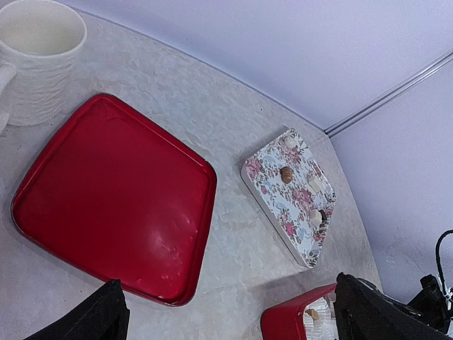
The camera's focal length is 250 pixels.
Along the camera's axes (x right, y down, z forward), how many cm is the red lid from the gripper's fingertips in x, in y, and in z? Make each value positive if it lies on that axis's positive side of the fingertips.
(-10.9, -2.6, 13.1)
